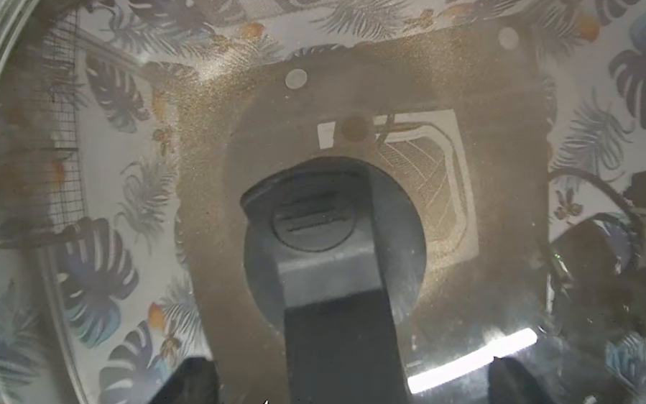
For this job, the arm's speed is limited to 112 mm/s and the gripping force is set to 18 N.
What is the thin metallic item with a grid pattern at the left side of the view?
A wire rack or mesh

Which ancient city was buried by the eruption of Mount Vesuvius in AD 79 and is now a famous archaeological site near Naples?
The ancient city was Pompeii.

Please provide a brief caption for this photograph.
A close view shows a dark fixture with a rounded end above a surface decorated with a tropical print.

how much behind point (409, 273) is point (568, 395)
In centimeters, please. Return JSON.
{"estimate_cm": 8.9}

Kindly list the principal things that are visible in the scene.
The scene contains a dark handle-like piece, a leaf-patterned covering, a brownish square area, a wire grid and a bright streak of reflected light.

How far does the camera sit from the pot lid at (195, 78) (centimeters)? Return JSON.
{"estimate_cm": 26.4}

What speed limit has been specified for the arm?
The arm's speed is limited to 112 mm/s.

